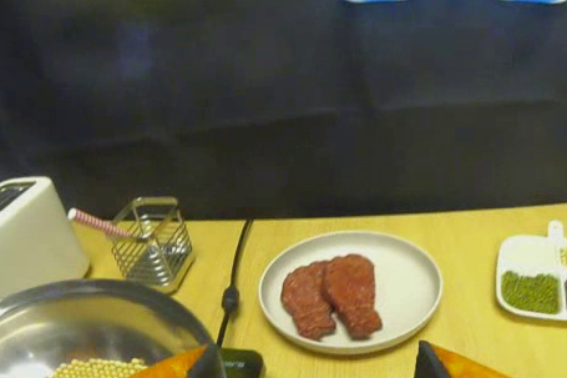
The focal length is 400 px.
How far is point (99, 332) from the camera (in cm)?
28.1
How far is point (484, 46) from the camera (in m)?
0.514
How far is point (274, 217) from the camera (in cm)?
66.3
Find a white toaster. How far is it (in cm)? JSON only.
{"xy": [1, 247], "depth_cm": 32.3}
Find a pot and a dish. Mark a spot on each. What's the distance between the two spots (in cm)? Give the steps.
Pot: pixel (62, 322), depth ≈ 28.1 cm
Dish: pixel (406, 268), depth ≈ 47.2 cm
Difference in the image plane ≈ 33.3 cm
Depth difference = 47.2 − 28.1 = 19.1 cm
Total distance = √(difference in the image plane² + depth difference²) = √(33.3² + 19.1²) = 38.4 cm
